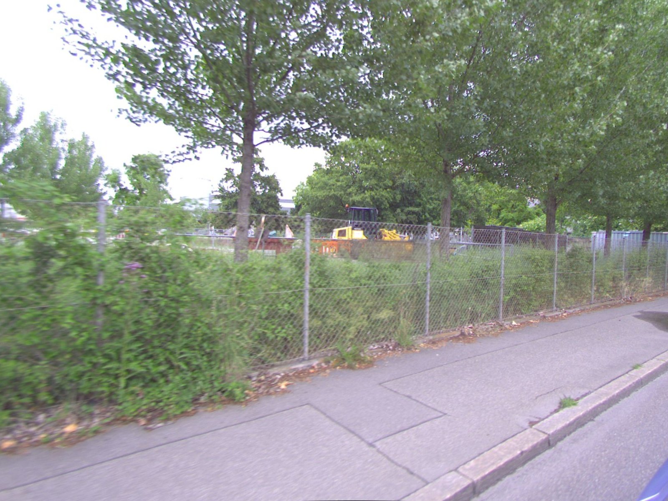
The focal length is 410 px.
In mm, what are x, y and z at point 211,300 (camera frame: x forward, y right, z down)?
(3912, -1130, 447)

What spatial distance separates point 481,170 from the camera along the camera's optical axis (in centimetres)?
879

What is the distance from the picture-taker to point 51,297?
331 cm

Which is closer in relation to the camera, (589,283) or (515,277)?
(515,277)

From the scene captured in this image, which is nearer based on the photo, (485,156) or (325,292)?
(325,292)

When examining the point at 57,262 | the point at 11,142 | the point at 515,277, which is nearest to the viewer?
the point at 57,262

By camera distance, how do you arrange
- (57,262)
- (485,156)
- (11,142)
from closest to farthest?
(57,262), (485,156), (11,142)

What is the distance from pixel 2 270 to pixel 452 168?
8311mm

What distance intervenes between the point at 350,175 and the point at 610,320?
3681cm

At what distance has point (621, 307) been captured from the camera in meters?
9.10

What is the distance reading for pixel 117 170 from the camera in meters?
57.7

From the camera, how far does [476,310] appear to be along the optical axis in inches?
268

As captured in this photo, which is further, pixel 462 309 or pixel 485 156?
pixel 485 156

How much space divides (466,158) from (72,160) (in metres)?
33.1

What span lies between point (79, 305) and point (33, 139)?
3531 cm

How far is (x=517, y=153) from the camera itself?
8.00 metres

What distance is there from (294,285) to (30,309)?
243 centimetres

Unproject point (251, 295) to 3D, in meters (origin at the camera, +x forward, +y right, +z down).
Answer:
(4.34, -0.84, 0.44)

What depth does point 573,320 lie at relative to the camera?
24.3ft

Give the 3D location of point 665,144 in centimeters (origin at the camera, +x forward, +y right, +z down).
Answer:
(1113, 930, -287)

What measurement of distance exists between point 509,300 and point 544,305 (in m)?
1.49

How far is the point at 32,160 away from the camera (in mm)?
26201

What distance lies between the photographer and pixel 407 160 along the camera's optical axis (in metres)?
8.79
